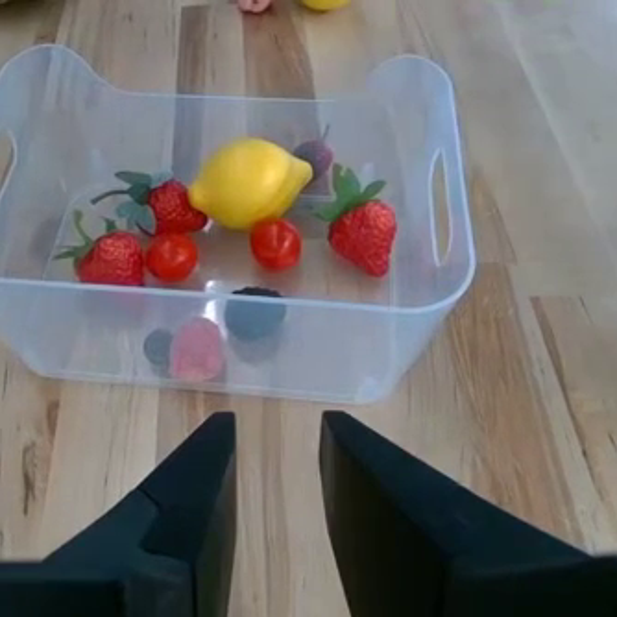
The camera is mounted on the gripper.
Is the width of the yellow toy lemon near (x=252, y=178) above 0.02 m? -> yes
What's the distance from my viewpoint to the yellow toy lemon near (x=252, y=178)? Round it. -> 0.28 m from the camera.
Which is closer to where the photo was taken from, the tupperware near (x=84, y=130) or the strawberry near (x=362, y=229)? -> Pretty sure it's the strawberry.
